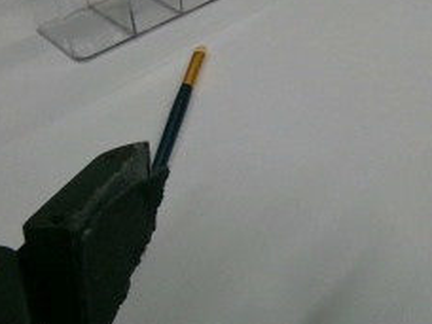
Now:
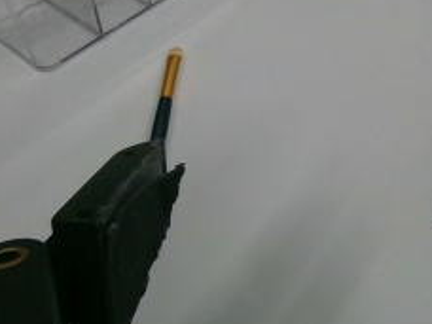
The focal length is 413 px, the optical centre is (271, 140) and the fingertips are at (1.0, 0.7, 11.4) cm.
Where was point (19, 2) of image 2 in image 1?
[68, 9]
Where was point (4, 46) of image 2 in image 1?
[49, 41]
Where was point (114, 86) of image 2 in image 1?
[140, 77]
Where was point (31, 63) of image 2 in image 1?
[70, 55]
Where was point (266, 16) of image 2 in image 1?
[289, 25]
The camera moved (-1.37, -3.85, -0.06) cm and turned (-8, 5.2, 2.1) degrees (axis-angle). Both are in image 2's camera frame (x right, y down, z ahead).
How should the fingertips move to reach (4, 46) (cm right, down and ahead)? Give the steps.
In image 1: (49, 41)
Lens distortion: small
With the camera's turn undone = (49, 41) rotated by (8, -5.2, -2.1) degrees = (-19, -20)
Parallax in y = -20 - 46 = -66 px
Pixels from centre = -20 - 140 = -160 px
Depth = (focal length * move down - pixels from centre * move ahead) / parallax = (413 * (-3.85) - (-160) * (-0.06)) / (-66) = (-1590.05 - 9.6) / (-66) = -1599.65 / (-66) = 24.2 cm
Right of the camera: about -15.8 cm
Down from the camera: about -5.6 cm
Offset = (right, down, depth) - fingertips = (-15.8, -5.6, 24.2) - (1.0, 0.7, 11.4) = (-16.8, -6.3, 12.8) cm
Would the fingertips close on that exact spot? no
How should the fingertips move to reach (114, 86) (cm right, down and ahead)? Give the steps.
In image 1: (140, 77)
Lens distortion: small
With the camera's turn undone = (140, 77) rotated by (8, -5.2, -2.1) degrees = (89, 19)
Parallax in y = 19 - 86 = -67 px
Pixels from centre = 19 - 140 = -121 px
Depth = (focal length * move down - pixels from centre * move ahead) / parallax = (413 * (-3.85) - (-121) * (-0.06)) / (-67) = (-1590.05 - 7.26) / (-67) = -1597.31 / (-67) = 23.8 cm
Right of the camera = (x - centre x) * depth / focal length = (114 - 271) * 23.8 / 413 = -9.0 cm
Down from the camera = (y - centre y) * depth / focal length = (86 - 140) * 23.8 / 413 = -3.1 cm
Offset = (right, down, depth) - fingertips = (-9.0, -3.1, 23.8) - (1.0, 0.7, 11.4) = (-10.0, -3.8, 12.4) cm
Would the fingertips close on that exact spot? no
